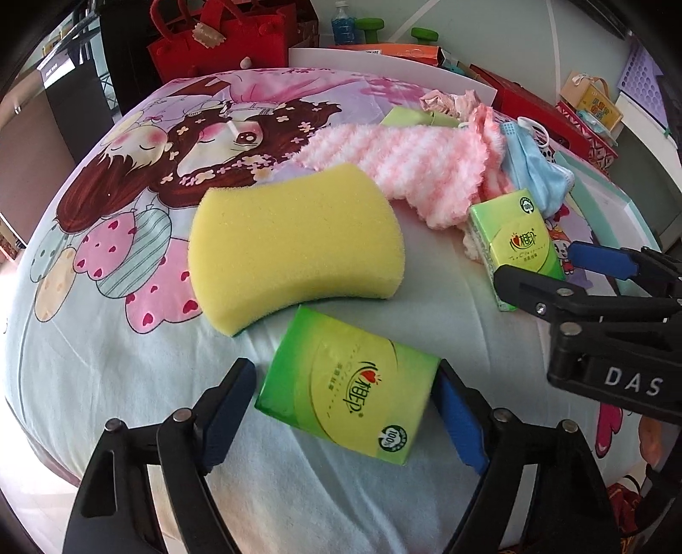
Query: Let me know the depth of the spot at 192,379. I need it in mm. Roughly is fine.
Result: 109 mm.
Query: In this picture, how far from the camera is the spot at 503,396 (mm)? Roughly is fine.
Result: 114 mm.
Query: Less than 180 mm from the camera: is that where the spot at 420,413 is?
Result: Yes.
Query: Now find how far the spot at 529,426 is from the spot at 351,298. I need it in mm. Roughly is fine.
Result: 100 mm.
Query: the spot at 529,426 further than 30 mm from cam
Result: Yes.
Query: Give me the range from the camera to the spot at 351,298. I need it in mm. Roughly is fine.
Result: 133 mm.
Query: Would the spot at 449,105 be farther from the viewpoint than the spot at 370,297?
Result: Yes.
